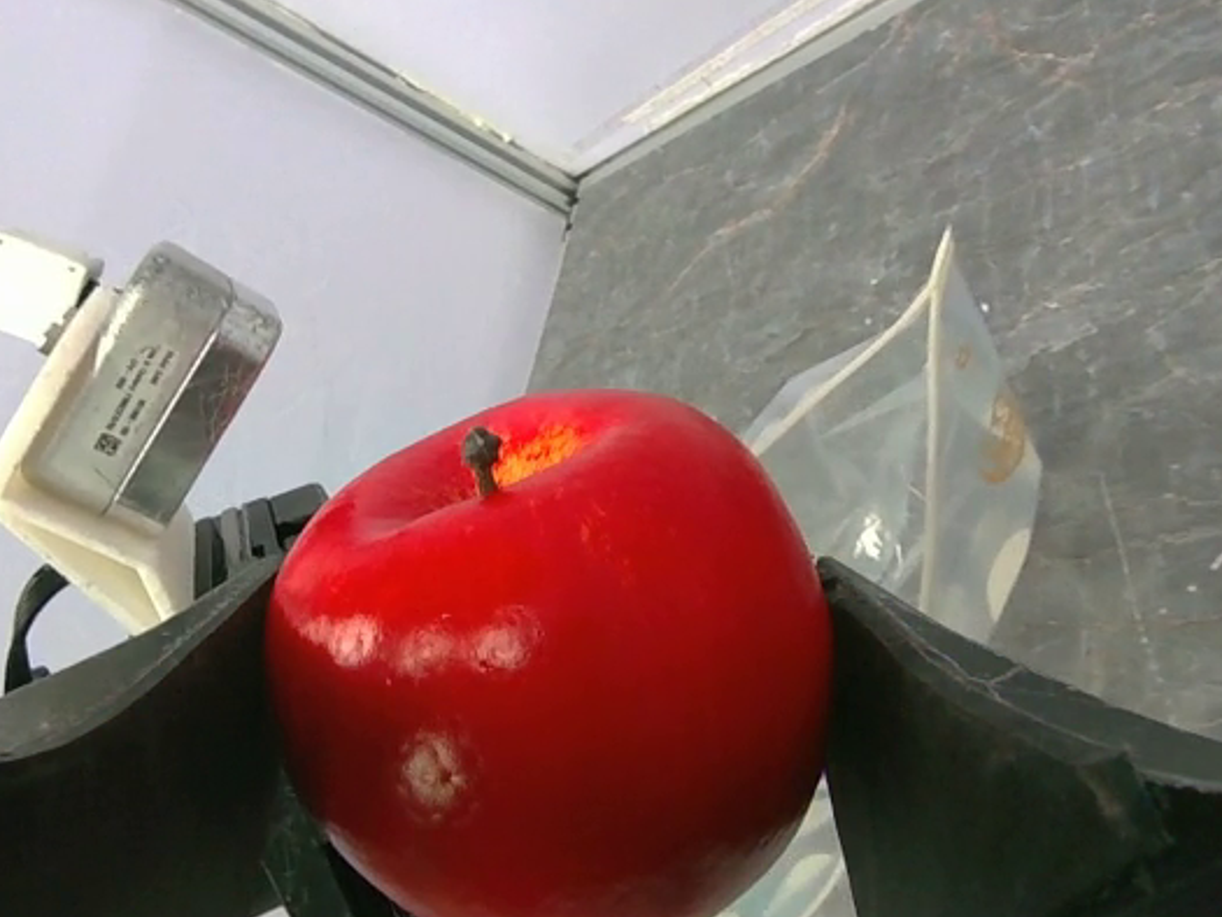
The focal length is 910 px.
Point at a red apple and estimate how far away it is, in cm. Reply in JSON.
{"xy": [550, 648], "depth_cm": 9.7}
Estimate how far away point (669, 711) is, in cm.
9.6
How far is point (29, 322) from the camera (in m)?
0.17
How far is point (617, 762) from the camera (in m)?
0.10
